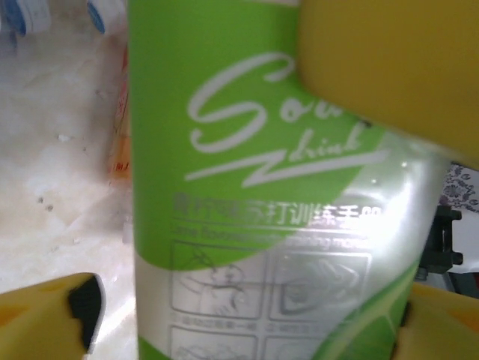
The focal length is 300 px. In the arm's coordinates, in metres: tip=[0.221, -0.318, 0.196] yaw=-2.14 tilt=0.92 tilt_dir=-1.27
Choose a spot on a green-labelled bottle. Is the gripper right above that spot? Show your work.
Green-labelled bottle: at (224, 187)
Spot straight below the gripper: (237, 290)
Error right in the picture ≈ -0.028 m
Error up in the picture ≈ 0.026 m
Picture right, in the arm's axes = (cos(yaw), sin(yaw)) = (cos(-2.14), sin(-2.14)) = (-0.539, -0.842)
Picture up, in the arm's axes = (-sin(yaw), cos(yaw)) = (0.842, -0.539)
Move = error right × picture right + error up × picture up = -0.028 × (-0.539, -0.842) + 0.026 × (0.842, -0.539) = (0.037, 0.010) m
Goal = tip + move = (0.221, -0.318) + (0.037, 0.010) = (0.258, -0.308) m
Length of the move = √(0.037² + 0.010²) = 0.038 m
Lined up (within 0.02 m)? 0.038 ≥ 0.02, so no
